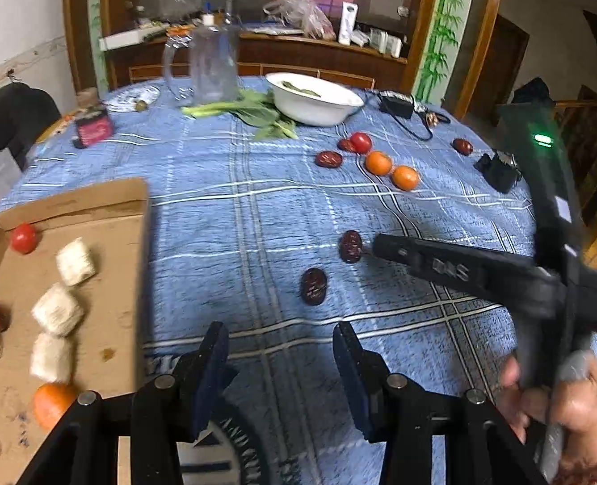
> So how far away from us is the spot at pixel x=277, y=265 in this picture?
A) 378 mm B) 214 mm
B
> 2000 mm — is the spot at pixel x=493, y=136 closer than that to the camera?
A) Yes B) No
B
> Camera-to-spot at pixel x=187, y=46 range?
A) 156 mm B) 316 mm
B
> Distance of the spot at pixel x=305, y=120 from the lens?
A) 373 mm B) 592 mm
A
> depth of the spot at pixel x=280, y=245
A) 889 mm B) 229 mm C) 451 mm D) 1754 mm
B
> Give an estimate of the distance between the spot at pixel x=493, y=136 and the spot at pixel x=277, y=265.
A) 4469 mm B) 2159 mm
A
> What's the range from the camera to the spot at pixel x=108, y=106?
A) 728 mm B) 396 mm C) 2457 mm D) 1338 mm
B
